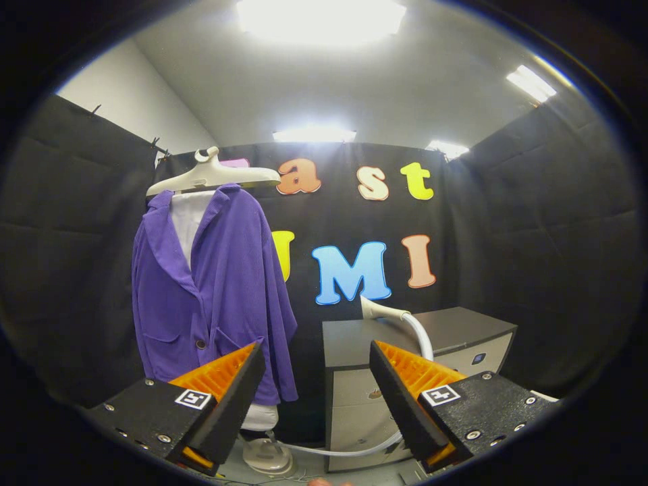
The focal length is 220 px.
Estimate how far from the lens the cabinet near (456,331) is. Measure in centimeters. 45.2 centimeters.
Along the viewing direction, how far away is the jacket near (217,297)? Measure in centimeters. 37.1 centimeters.
Can you measure the cabinet near (456,331) to the jacket near (217,297)? Measure in centimeters. 56.7 centimeters.
